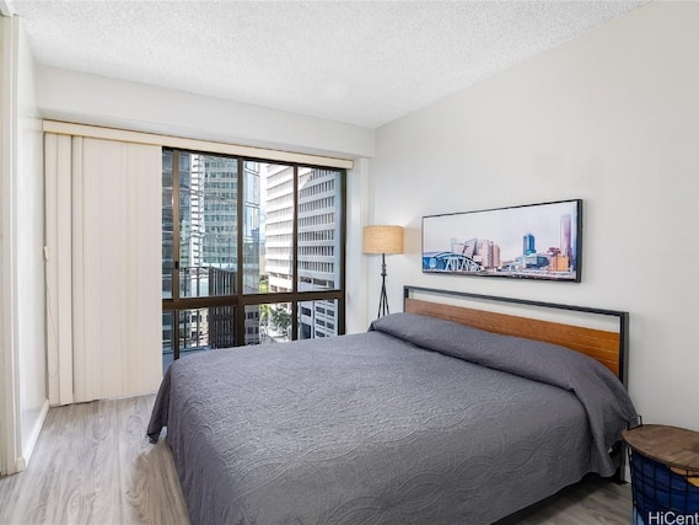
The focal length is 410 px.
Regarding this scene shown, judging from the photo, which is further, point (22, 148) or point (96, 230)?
point (96, 230)

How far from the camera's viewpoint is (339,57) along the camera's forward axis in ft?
8.92

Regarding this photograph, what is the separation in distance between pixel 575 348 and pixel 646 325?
39 cm

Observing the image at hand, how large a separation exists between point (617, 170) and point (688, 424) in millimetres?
1338

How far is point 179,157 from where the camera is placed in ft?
12.2

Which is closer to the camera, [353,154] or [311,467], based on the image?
[311,467]

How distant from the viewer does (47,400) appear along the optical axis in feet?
10.4

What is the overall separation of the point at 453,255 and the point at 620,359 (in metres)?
1.38

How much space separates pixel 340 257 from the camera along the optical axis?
15.3 feet

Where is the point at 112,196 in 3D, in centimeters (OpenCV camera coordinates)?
(-194, -54, 336)

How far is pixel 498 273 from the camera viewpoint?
2.86 meters

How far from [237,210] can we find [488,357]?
2.73 meters

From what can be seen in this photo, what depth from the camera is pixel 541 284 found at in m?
2.62

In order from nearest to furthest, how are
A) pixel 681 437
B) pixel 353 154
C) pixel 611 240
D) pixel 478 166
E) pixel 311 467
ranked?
pixel 311 467 < pixel 681 437 < pixel 611 240 < pixel 478 166 < pixel 353 154

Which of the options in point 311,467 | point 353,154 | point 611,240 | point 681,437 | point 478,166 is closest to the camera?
point 311,467

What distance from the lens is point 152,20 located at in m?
2.35

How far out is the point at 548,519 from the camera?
186 cm

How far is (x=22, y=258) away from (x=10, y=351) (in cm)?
53

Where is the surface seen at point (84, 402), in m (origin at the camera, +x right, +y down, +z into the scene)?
(-2.14, 1.13, 3.31)

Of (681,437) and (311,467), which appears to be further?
(681,437)

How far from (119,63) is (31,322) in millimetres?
1852

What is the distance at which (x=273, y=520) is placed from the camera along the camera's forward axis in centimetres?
117

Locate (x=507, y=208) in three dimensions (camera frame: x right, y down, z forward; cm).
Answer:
(110, -37, 279)
